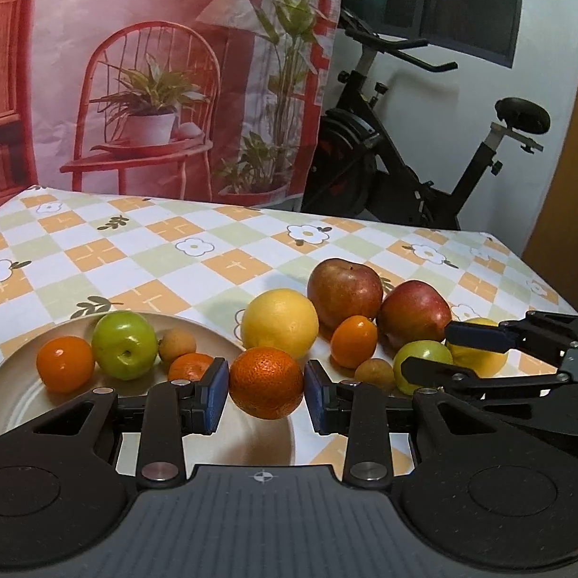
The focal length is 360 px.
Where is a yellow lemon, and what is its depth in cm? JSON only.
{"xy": [280, 319], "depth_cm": 24.1}
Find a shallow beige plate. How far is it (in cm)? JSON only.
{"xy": [14, 396], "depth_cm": 18.2}
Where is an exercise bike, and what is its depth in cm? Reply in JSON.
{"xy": [346, 184], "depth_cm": 139.1}
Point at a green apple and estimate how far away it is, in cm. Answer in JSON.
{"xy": [124, 342], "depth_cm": 20.7}
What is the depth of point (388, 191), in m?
1.292
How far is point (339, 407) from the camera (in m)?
0.106
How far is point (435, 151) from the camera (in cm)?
131.5
